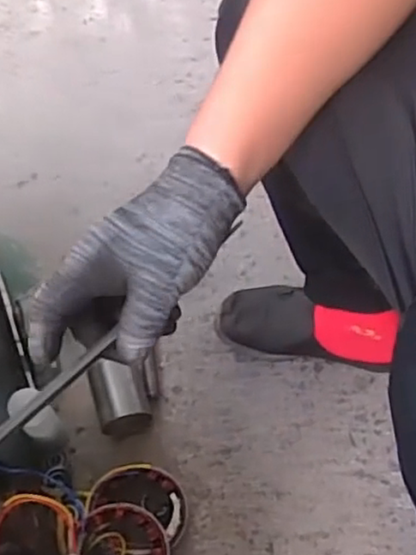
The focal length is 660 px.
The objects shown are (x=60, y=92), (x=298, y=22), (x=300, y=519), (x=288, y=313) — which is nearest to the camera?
(x=298, y=22)

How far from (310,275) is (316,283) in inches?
0.59

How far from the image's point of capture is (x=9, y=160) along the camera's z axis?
3.655 feet

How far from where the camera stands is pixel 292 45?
403 mm

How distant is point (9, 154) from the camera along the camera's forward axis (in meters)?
1.120

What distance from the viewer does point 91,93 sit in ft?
3.911

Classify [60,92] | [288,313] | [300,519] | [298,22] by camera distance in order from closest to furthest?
[298,22], [300,519], [288,313], [60,92]

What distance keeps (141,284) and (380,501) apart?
54.9 centimetres

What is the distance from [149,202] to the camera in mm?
428

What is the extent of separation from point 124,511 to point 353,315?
0.361 meters

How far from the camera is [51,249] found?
102.8 cm

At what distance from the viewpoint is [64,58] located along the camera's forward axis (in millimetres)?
1228

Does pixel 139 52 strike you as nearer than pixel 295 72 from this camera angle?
No

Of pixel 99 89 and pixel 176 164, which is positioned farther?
pixel 99 89

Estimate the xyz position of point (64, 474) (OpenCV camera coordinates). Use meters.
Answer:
(-0.188, 0.260, 0.844)

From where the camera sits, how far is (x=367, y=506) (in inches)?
31.61

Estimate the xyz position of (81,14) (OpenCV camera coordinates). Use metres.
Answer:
(-0.229, -0.476, 1.290)

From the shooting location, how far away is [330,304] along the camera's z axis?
2.589 feet

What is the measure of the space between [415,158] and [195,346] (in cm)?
48.8

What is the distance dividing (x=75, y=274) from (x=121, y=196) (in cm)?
66.3

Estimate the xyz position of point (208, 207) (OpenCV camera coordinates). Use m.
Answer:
(0.001, -0.043, 0.428)

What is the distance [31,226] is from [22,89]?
11.67 inches

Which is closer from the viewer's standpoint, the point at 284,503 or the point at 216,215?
the point at 216,215
